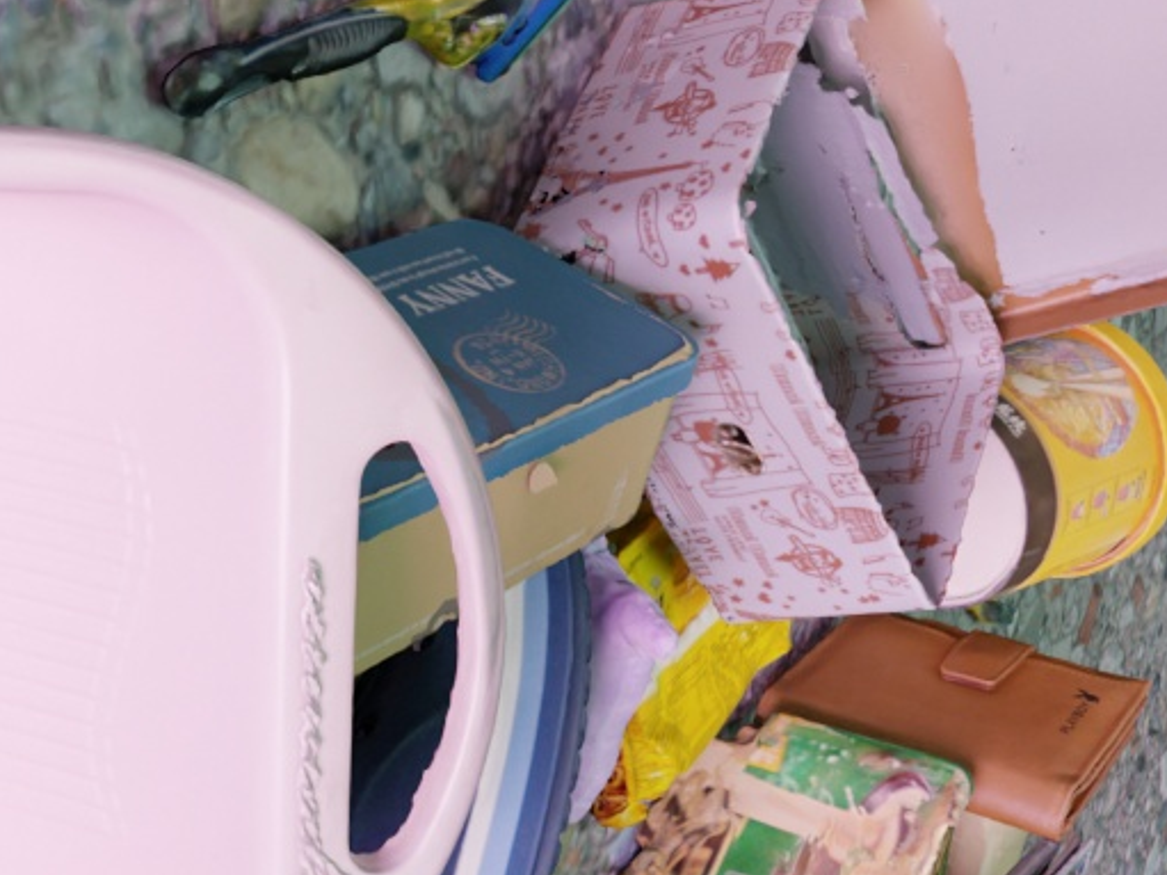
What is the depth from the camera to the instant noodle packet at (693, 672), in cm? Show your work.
Edges: (777, 620), (603, 826)
Physical size parallel to the image plane ≈ 9.4 cm
Size in the image = √((777 - 603)² + (826 - 620)²) = 270 px
Focal length ≈ 2100 px
Distance = focal length · physical size / size in the image = 2100 · 9.4 / 270 = 73.1 cm
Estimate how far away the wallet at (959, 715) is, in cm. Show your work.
Edges: (803, 655), (1112, 766)
Physical size parallel to the image plane ≈ 13.2 cm
Size in the image = √((1112 - 803)² + (766 - 655)²) = 328 px
Distance = focal length · physical size / size in the image = 2100 · 13.2 / 328 = 84.5 cm
